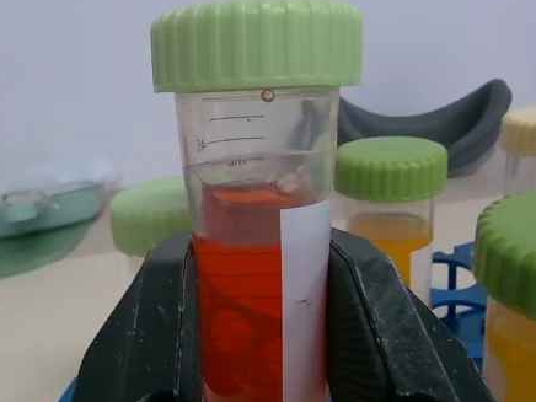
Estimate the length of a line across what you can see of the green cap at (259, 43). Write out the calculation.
Physical span ≈ 3.3 cm
Edge pixels: (151, 47), (360, 40)
Apparent span = √((360 − 151)² + (47 − 40)²) = 209 px
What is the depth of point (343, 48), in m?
0.073
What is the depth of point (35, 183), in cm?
59.6
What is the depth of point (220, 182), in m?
0.078
